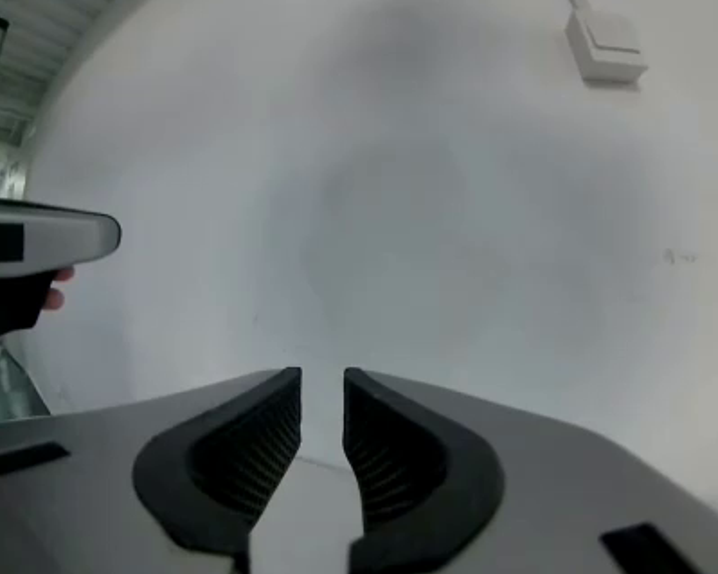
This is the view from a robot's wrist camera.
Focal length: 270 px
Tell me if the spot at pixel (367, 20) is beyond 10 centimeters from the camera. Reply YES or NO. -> YES
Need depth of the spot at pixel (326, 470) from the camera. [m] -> 0.389 meters
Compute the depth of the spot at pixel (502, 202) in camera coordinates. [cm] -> 29.7 centimeters
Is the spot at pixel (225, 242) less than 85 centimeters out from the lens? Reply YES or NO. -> YES
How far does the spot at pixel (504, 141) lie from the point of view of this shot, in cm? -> 28.6 centimeters
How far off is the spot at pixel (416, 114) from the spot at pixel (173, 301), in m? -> 0.547 meters
